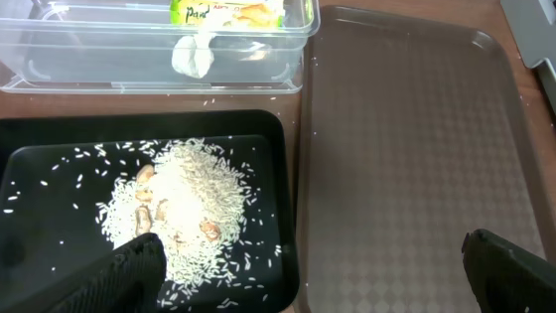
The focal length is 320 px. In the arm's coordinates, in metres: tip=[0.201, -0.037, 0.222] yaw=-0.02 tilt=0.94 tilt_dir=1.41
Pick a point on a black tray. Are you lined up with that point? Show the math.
Black tray: pixel (33, 142)
Spot straight below the gripper: (261, 280)
Offset right in the image ≈ -0.229 m
Offset up in the image ≈ 0.116 m
Image right, in the arm's axes = (cos(yaw), sin(yaw)) = (cos(-0.02), sin(-0.02)) = (1.000, -0.020)
Image up, in the arm's axes = (-sin(yaw), cos(yaw)) = (0.020, 1.000)
Move = offset right · image right + offset up · image up = -0.229 · (1.000, -0.020) + 0.116 · (0.020, 1.000) = (-0.227, 0.121) m
New position = tip + move = (0.201, -0.037) + (-0.227, 0.121) = (-0.026, 0.084) m
Length of the move = √((-0.227)² + 0.121²) = 0.257 m
Lined up (within 0.02 m)? 0.257 ≥ 0.02, so no
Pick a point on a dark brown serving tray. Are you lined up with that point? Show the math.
Dark brown serving tray: pixel (419, 172)
Spot straight below the gripper: (261, 280)
Offset right in the image ≈ 0.174 m
Offset up in the image ≈ 0.118 m
Image right, in the arm's axes = (cos(yaw), sin(yaw)) = (cos(-0.02), sin(-0.02)) = (1.000, -0.020)
Image up, in the arm's axes = (-sin(yaw), cos(yaw)) = (0.020, 1.000)
Move = offset right · image right + offset up · image up = 0.174 · (1.000, -0.020) + 0.118 · (0.020, 1.000) = (0.176, 0.115) m
New position = tip + move = (0.201, -0.037) + (0.176, 0.115) = (0.377, 0.078) m
Length of the move = √(0.176² + 0.115²) = 0.210 m
Lined up (within 0.02 m)? 0.210 ≥ 0.02, so no
